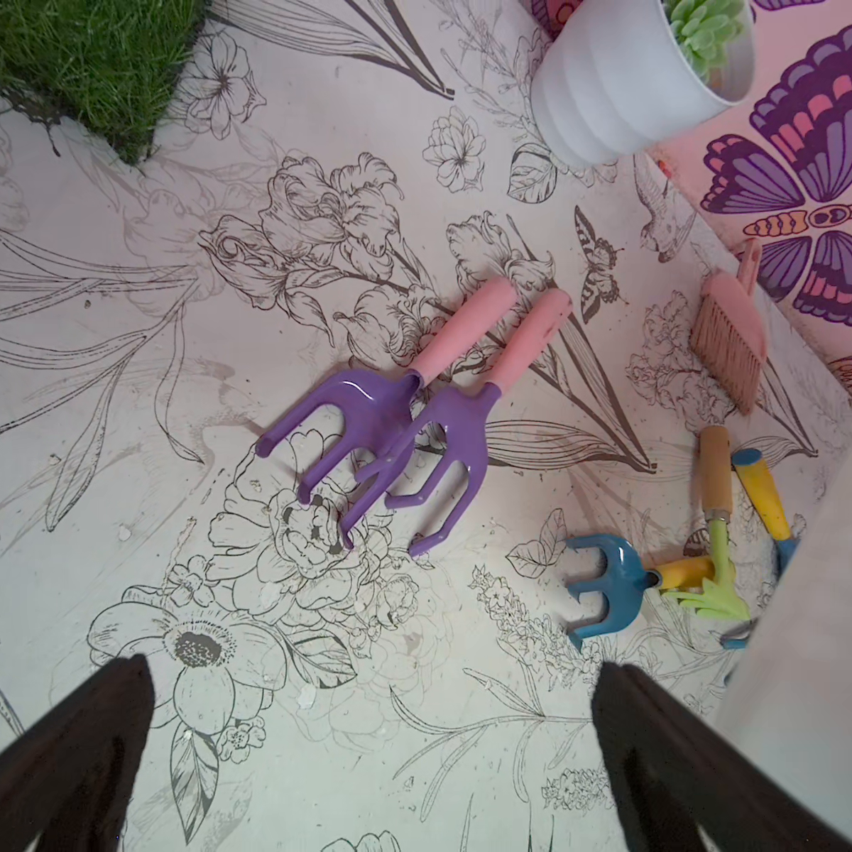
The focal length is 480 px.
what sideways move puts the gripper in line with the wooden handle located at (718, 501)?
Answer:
Right 30.5 cm.
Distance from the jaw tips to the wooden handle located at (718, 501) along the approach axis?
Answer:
28.5 cm.
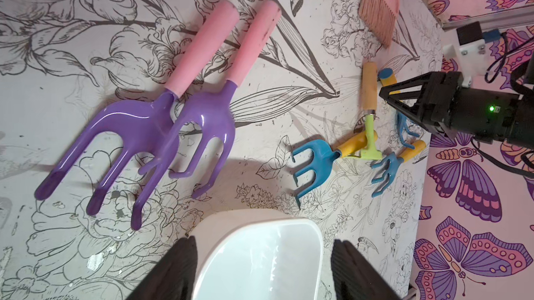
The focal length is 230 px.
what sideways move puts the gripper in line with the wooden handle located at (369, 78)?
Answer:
Right 17.7 cm.
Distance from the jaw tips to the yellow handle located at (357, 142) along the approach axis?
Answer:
26.6 cm.
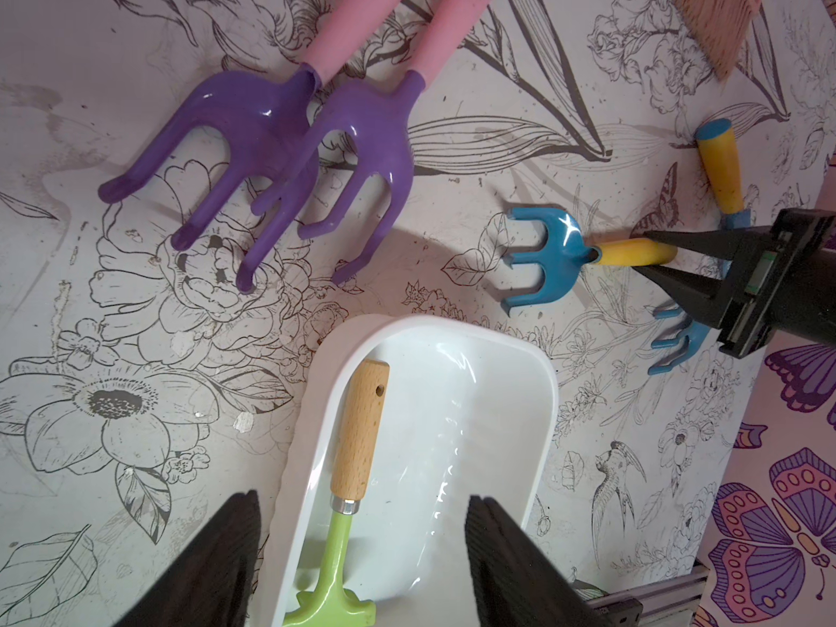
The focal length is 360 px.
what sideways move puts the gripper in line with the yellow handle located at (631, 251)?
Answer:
Right 22.3 cm.
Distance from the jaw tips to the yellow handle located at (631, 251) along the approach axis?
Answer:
22.9 cm.
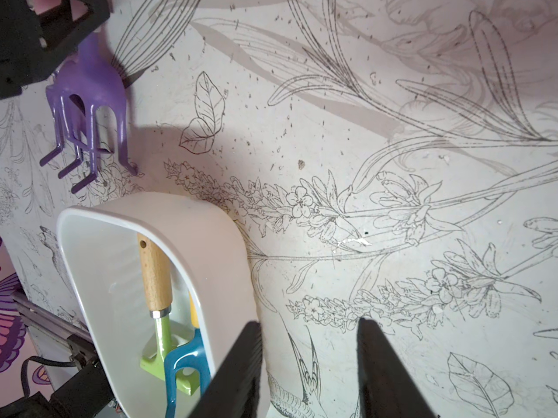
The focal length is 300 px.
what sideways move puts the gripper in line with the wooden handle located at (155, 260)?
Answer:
Left 14.3 cm.
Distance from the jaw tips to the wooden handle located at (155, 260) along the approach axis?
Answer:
14.4 cm.
